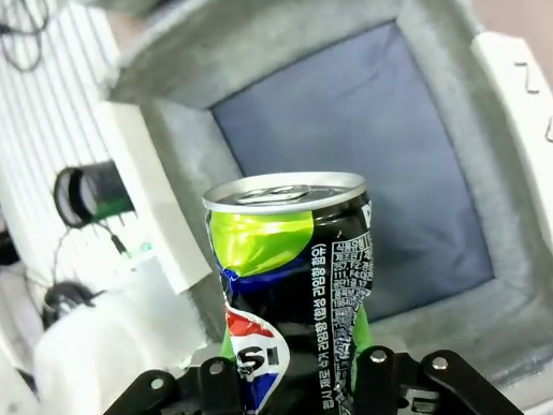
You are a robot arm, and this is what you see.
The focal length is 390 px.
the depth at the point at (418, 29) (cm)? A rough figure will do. Around 25 cm
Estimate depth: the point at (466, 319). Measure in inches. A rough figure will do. Around 10 in
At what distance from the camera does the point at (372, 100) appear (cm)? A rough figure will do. Around 28 cm
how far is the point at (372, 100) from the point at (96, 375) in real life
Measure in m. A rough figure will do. Around 0.32 m
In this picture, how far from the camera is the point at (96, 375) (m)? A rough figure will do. Around 0.29 m
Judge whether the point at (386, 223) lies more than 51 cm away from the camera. Nope
